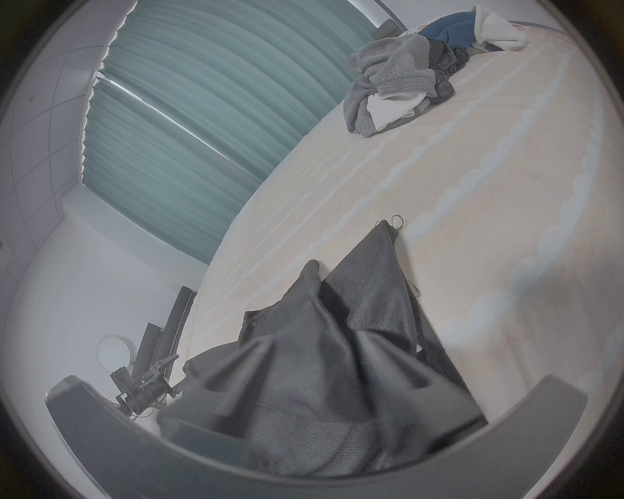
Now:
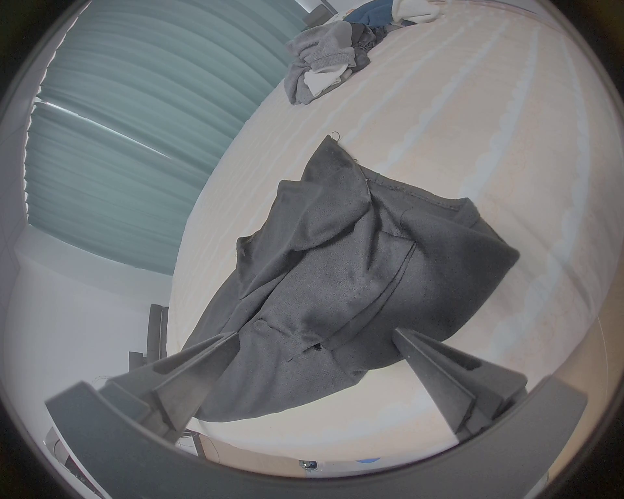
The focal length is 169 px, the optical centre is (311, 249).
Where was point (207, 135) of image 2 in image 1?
[265, 143]
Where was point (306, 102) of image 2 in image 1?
[366, 134]
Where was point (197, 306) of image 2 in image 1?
[210, 330]
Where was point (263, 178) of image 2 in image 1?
[298, 228]
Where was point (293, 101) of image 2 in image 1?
[352, 130]
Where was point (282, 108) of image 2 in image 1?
[340, 133]
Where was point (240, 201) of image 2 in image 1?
[271, 243]
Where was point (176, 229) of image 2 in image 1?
[222, 224]
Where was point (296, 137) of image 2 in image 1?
[346, 186]
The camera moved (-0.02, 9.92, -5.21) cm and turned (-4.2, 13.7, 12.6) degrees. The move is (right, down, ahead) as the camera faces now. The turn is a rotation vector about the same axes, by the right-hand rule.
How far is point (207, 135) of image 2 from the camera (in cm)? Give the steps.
Same point in image 1: (265, 143)
Lens distortion: too large to triangulate
Depth by eye ≈ 113.0 cm
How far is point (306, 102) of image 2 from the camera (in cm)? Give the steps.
Same point in image 1: (366, 134)
Lens distortion: too large to triangulate
Depth by eye ≈ 30.7 cm
